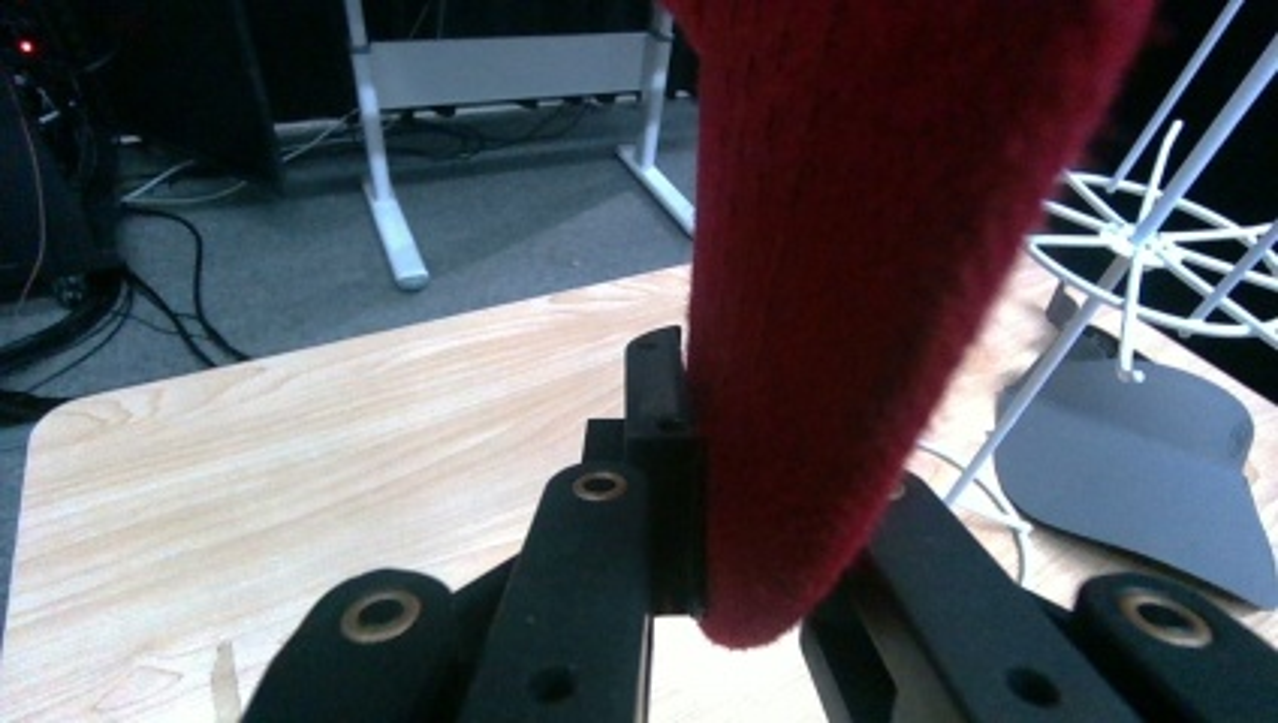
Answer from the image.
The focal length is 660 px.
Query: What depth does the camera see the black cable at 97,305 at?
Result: It's about 49.4 inches away.
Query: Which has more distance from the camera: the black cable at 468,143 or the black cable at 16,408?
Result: The black cable at 468,143 is further away.
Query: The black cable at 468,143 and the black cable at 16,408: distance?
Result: Somewhere around 50.0 inches.
